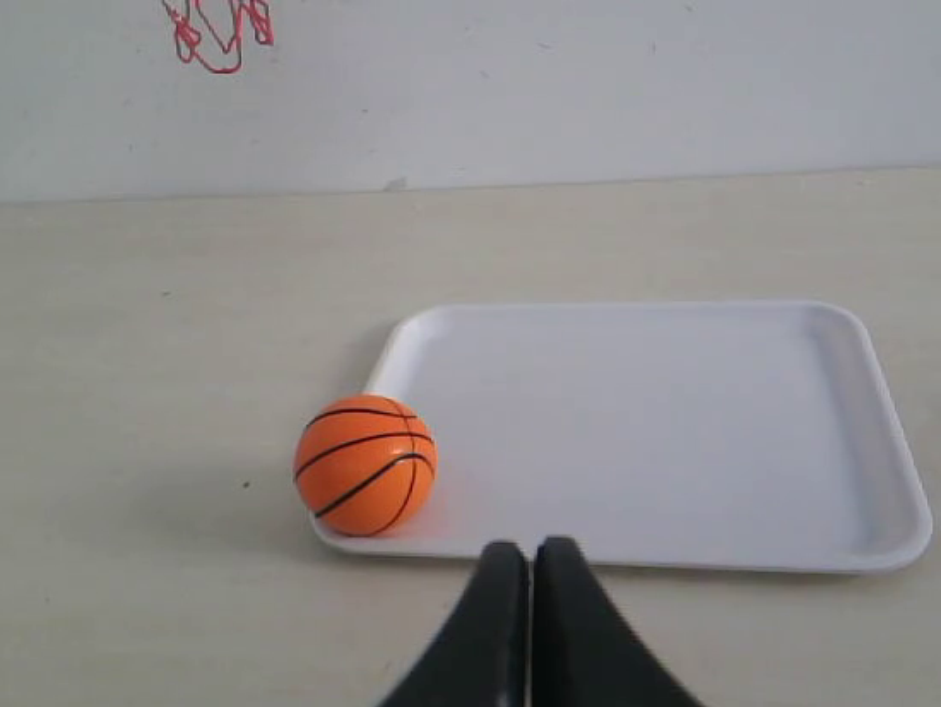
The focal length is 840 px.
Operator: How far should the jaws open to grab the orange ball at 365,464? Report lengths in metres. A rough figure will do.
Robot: 0.06 metres
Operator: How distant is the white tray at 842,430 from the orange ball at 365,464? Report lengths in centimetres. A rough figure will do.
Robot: 22 centimetres
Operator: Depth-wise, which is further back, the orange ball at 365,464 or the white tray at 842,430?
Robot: The white tray
